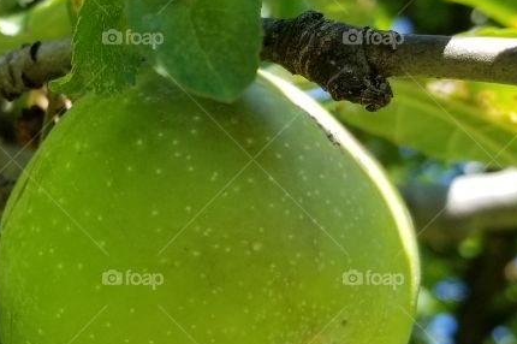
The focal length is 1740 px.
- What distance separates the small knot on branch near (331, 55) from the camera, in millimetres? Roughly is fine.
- 245 millimeters
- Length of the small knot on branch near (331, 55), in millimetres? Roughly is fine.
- 21 millimeters
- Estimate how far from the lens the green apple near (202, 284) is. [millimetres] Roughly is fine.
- 247 millimeters
